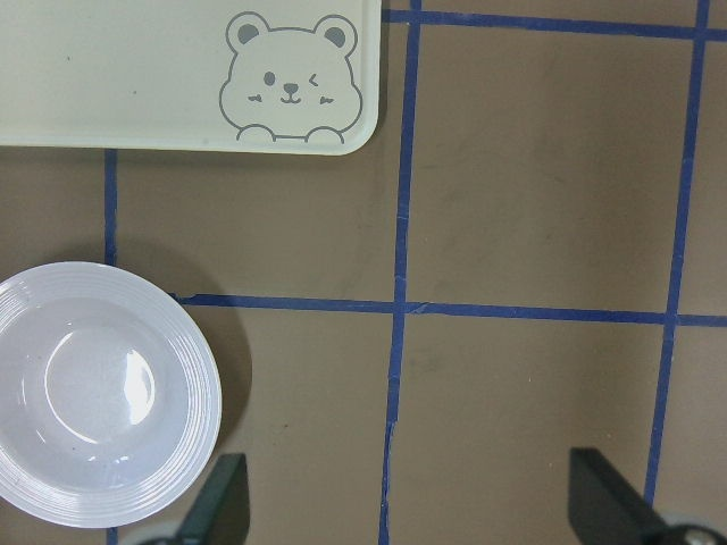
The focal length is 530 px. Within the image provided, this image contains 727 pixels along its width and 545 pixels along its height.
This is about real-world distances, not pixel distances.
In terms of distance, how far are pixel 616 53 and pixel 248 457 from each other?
0.464 meters

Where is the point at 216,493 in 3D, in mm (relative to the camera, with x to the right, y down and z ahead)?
(-35, 52, 124)

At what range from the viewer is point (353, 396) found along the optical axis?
46.4cm

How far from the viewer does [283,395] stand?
0.463 m

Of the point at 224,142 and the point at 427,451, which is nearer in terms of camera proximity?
the point at 224,142

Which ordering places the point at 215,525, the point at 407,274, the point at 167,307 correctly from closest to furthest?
the point at 215,525 < the point at 167,307 < the point at 407,274

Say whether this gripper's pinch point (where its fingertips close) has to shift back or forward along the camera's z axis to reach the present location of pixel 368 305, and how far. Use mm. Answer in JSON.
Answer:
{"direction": "forward", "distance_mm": 295}

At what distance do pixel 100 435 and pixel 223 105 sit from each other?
0.302m

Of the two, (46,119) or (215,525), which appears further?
(46,119)

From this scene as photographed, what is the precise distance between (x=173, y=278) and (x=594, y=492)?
0.391 meters

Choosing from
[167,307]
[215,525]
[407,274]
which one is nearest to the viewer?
[215,525]

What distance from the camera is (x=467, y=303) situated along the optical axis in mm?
455

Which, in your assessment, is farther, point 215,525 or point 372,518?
point 372,518

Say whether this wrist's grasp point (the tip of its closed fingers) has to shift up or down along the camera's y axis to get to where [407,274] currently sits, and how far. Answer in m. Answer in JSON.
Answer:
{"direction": "up", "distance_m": 0.056}

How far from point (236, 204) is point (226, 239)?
0.030 metres

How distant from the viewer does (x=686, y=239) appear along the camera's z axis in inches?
17.76

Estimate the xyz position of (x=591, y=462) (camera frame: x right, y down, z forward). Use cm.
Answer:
(5.8, 4.9, 13.5)

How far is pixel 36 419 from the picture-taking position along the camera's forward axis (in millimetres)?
450

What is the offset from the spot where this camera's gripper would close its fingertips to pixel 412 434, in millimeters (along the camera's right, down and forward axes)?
(30, 86, 309)

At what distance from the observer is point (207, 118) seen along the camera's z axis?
431 millimetres

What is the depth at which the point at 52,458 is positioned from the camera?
0.448m

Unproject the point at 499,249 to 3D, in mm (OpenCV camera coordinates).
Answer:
(114, -20, 450)

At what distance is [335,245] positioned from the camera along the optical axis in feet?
1.469

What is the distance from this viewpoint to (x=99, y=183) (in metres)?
0.439

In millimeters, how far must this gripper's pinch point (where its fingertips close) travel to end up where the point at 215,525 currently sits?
63

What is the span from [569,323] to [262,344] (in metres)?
0.267

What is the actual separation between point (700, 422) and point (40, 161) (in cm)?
61.4
